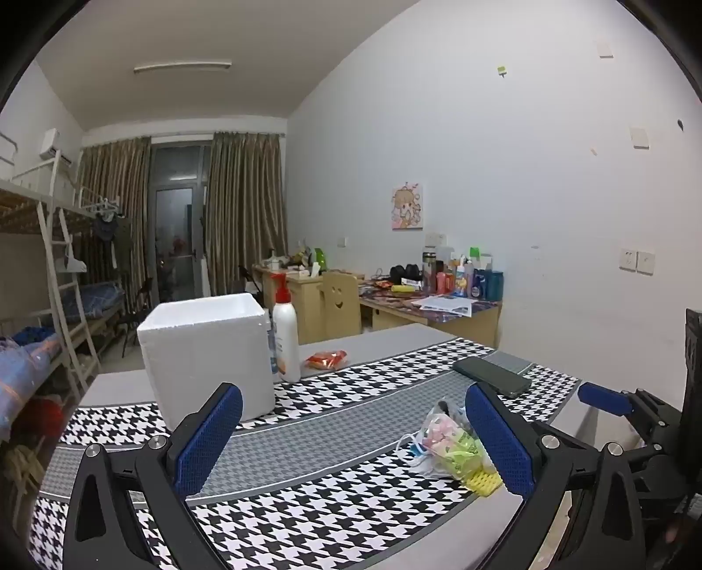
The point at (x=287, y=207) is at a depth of 377 cm.
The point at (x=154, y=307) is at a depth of 314 cm.
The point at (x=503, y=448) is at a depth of 7 cm.
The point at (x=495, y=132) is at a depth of 107 cm.
